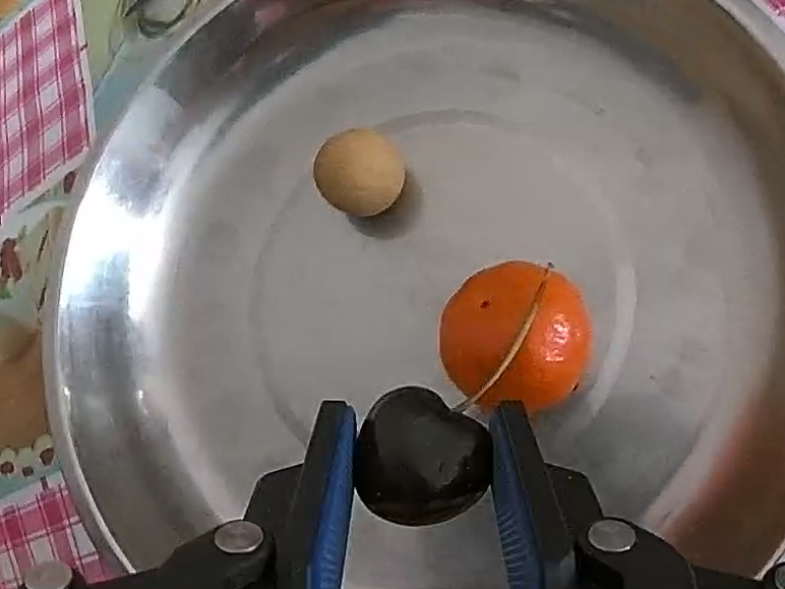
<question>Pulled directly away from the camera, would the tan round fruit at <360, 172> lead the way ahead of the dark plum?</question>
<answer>yes</answer>
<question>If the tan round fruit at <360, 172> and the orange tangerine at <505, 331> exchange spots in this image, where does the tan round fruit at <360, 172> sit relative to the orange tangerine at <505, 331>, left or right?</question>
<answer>right</answer>
